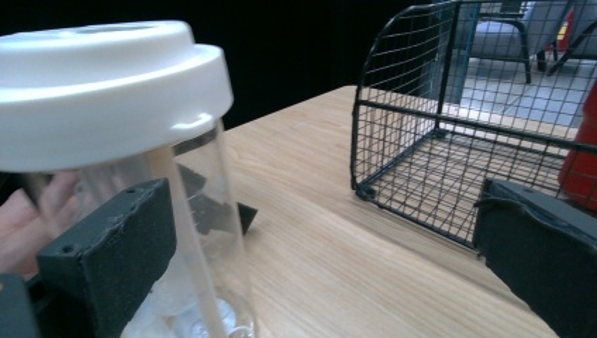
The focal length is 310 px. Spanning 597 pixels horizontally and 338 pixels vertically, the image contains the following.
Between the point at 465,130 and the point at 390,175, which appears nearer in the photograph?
the point at 390,175

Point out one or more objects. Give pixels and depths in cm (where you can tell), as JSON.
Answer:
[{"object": "basket", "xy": [451, 120], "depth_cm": 20.5}, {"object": "clear cup", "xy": [141, 162]}]

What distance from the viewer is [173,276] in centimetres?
13.3

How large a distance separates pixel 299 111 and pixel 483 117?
0.29m

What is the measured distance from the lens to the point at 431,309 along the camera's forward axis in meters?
0.20

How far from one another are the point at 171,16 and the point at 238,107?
402mm

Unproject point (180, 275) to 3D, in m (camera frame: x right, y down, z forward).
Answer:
(-0.051, 0.047, 0.133)

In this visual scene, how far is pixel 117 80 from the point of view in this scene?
0.08 m

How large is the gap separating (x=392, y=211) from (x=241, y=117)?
41.84 inches

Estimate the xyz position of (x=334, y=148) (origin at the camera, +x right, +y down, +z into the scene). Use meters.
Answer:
(0.048, -0.026, 0.401)

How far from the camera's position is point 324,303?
8.14 inches

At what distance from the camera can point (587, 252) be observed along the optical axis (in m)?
0.06

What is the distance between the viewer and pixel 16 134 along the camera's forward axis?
0.08 m

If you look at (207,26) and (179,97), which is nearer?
(179,97)

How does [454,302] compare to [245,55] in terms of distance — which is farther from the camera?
[245,55]

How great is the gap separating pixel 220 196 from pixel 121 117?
0.06 metres

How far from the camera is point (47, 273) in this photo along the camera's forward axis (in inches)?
2.11

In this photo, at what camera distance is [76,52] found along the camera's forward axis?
81 millimetres
